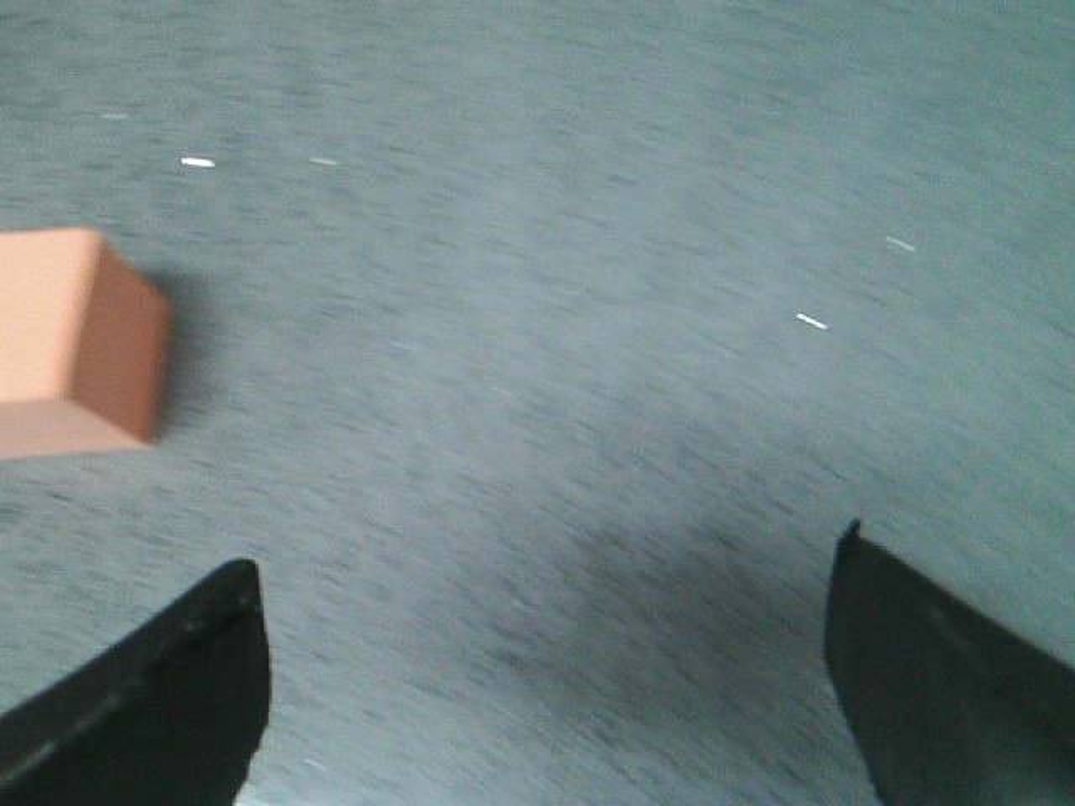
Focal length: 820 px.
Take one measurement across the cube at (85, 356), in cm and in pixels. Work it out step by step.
True size ≈ 8.1 cm
Endpoints: (85, 229), (85, 450)
Size in the image = 450 - 229 = 221 px
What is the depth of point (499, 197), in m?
0.35
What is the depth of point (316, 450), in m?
0.31
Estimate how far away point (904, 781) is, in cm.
9.5
